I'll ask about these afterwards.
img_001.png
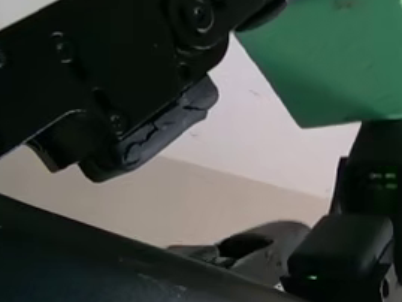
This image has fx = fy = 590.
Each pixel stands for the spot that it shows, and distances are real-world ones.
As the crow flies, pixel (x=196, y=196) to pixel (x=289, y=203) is 10 cm.
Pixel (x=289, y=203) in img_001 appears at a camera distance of 64 cm.
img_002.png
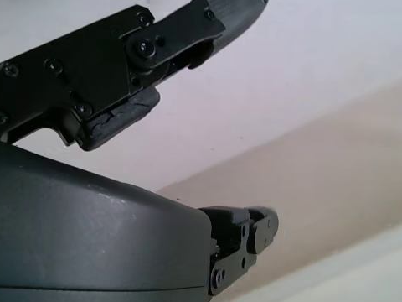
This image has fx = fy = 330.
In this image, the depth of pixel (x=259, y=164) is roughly 60 cm.
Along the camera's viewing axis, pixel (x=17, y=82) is 7 cm out.
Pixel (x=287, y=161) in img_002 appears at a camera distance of 59 cm.
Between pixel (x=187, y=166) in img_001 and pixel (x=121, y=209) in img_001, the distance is 8 cm.
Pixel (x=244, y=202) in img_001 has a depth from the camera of 63 cm.
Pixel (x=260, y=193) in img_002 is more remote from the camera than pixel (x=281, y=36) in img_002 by 20 cm.
